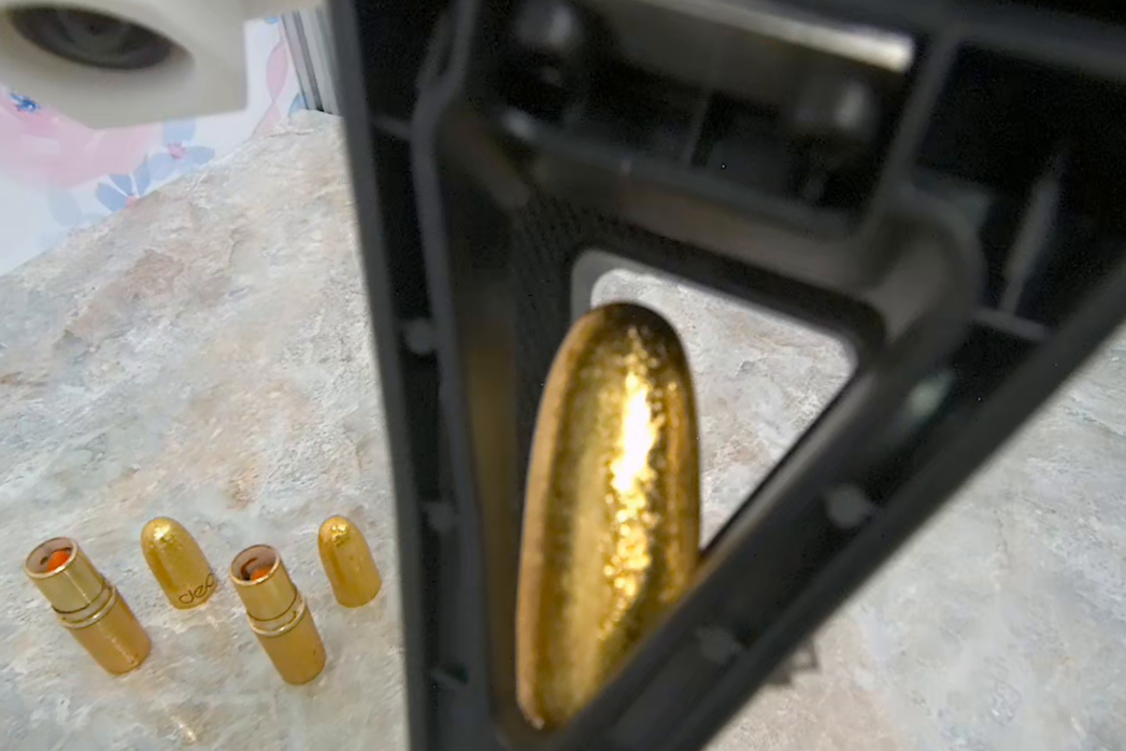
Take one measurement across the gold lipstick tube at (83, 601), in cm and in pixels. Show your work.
Actual span ≈ 5.9 cm
Endpoints: (37, 547), (138, 664)
Apparent span = √((138 − 37)² + (664 − 547)²) = 155 px
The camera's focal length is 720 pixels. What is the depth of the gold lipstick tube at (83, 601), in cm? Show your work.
Distance = focal length × actual span / apparent span = 720 × 5.9 / 155 = 27.4 cm
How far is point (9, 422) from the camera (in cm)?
38.9
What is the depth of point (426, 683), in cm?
6.7
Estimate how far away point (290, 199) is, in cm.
55.9
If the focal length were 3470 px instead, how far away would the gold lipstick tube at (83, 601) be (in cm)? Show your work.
Distance = focal length × actual span / apparent span = 3470 × 5.9 / 155 = 132.1 cm
